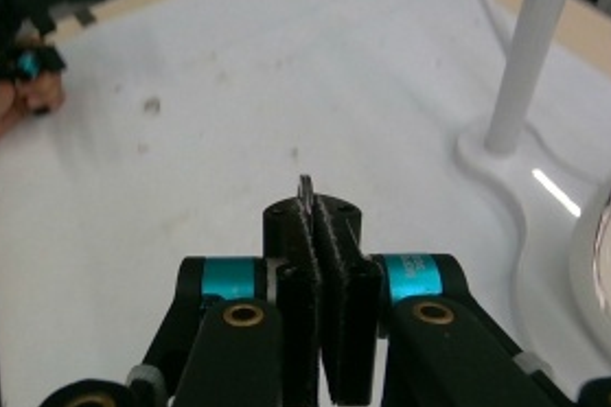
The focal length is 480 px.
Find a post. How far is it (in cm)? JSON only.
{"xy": [528, 47], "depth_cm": 26.4}
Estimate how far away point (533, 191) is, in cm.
30.8
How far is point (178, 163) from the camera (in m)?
0.400
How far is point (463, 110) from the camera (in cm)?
37.2
